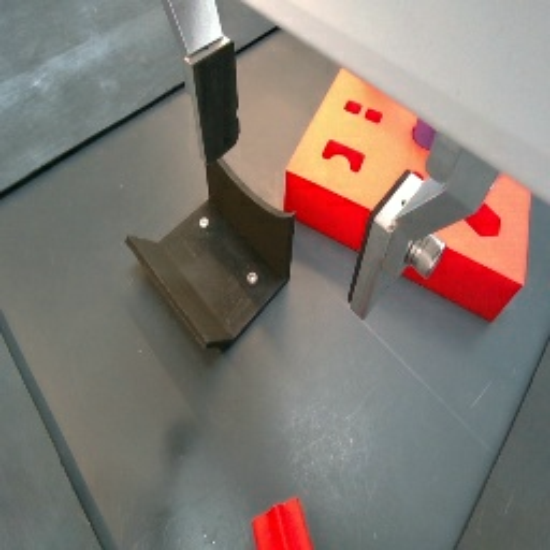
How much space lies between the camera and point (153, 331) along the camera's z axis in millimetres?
314

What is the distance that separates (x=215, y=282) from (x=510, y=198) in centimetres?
30.0

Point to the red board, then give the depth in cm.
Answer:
(344, 205), 33.3 cm

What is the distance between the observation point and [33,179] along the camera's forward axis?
0.399m

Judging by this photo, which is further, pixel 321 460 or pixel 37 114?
pixel 37 114

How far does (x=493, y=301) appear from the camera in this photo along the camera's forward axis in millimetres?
311

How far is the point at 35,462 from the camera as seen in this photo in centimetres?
24.2

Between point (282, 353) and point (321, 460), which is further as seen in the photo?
point (282, 353)

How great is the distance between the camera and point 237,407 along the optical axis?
285mm

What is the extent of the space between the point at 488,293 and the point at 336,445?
0.586ft

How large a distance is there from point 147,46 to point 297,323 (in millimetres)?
360

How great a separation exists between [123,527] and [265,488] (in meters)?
0.106

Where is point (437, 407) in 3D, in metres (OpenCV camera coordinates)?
(0.145, 0.086, 0.288)

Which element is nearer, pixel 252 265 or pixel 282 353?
pixel 282 353

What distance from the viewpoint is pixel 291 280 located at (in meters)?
0.343

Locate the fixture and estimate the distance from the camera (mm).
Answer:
(215, 269), 338 mm

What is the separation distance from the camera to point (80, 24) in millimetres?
418

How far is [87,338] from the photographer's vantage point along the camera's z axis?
1.017ft

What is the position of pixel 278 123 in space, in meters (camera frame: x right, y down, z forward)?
(0.013, -0.154, 0.454)
